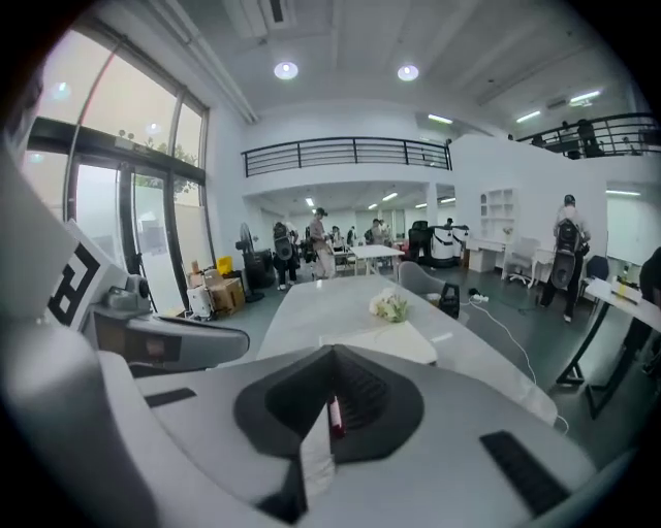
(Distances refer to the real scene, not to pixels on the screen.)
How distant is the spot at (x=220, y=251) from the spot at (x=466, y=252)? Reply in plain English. About 5.72 meters.
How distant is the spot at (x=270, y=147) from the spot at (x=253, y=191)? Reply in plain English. About 1.28 meters.
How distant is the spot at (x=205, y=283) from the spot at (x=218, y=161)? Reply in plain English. About 2.63 meters.
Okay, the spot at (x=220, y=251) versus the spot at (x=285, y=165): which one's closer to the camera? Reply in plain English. The spot at (x=220, y=251) is closer to the camera.
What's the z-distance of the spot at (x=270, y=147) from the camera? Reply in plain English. Somewhere near 3.40 meters.
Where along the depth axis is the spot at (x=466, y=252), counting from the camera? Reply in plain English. Looks like 3.20 meters.
